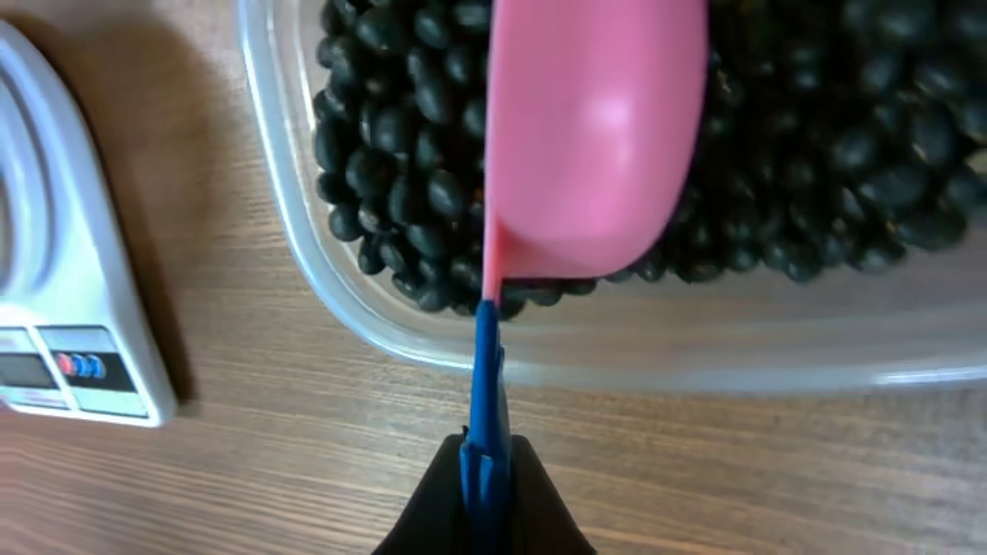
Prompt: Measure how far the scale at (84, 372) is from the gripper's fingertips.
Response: About 28.0 cm.

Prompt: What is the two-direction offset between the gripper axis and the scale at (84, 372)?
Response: Left 22.0 cm, down 8.8 cm.

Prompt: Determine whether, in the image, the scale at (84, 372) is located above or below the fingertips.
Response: Above.

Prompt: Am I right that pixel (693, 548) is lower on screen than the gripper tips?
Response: Yes.

